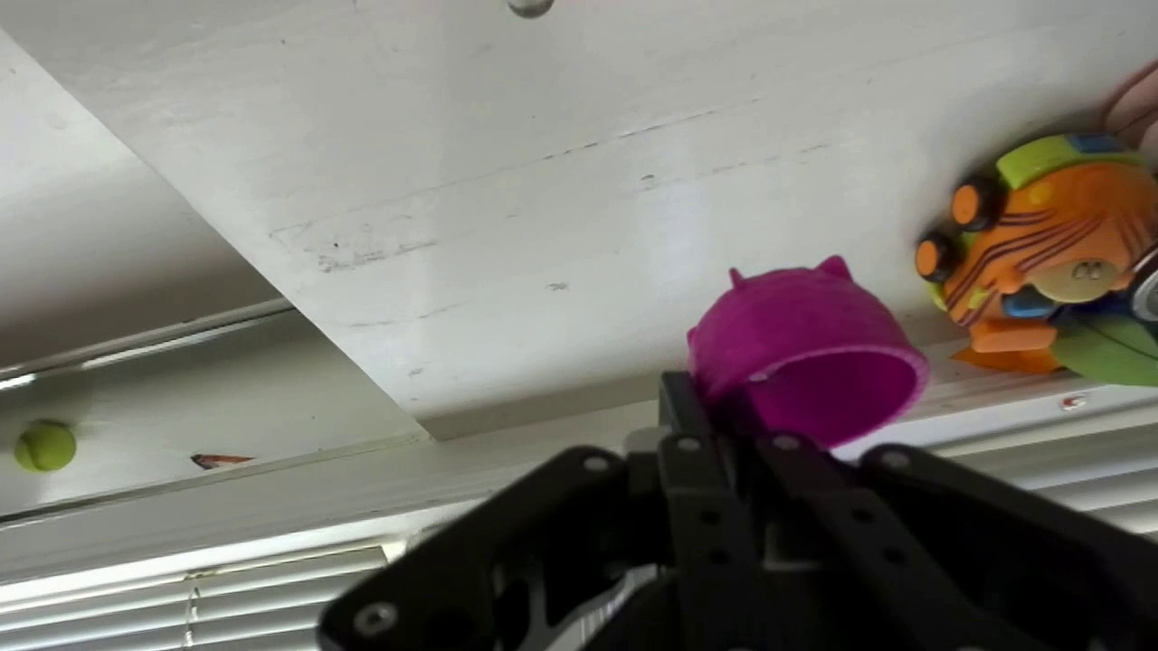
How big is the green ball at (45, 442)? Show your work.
Physical size ≈ 6.8 cm
Edges: (45, 419), (45, 473)
Apparent size = 473 - 419 = 54 px
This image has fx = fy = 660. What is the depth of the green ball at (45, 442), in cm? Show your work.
Distance from the camera = focal length × physical size / apparent size = 660 × 6.8 / 54 = 83.1 cm
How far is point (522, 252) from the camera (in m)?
0.378
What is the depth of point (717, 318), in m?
0.167
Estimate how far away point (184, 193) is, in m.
0.326
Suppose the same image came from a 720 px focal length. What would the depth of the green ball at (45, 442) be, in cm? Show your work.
Distance from the camera = focal length × physical size / apparent size = 720 × 6.8 / 54 = 90.7 cm
